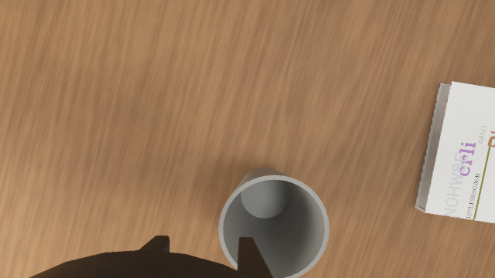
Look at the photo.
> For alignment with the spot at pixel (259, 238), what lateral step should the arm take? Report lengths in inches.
Right: 1.1 inches.
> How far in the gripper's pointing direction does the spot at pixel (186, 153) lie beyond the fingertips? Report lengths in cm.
About 17.6 centimetres.
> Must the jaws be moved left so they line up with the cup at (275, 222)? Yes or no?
No.
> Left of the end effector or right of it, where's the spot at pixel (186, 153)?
Left.
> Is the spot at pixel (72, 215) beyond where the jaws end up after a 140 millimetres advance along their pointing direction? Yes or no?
Yes.
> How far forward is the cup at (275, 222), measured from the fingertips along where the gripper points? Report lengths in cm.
About 15.8 centimetres.
